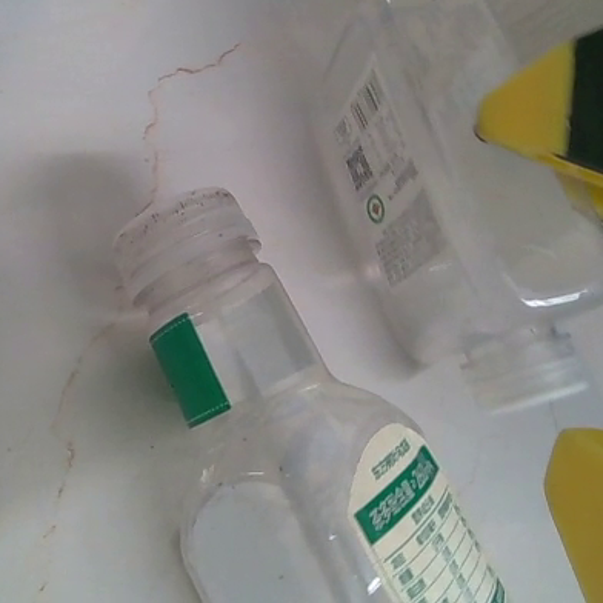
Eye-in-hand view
Would lining up on the white label near (403, 225) mean heading right?

Yep.

From fingertips to the green-printed label near (389, 506), what's the distance? I need it in mm. Tell me briefly.

It measures 58 mm.

So is the bottle near (323, 505) left of the fingers, or right of them? Tell me briefly.

Right for the bottle near (323, 505).

how far forward must the claw go to be level with the white label near (403, 225)
I need it in mm. Tell me briefly.

I'd say 143 mm.

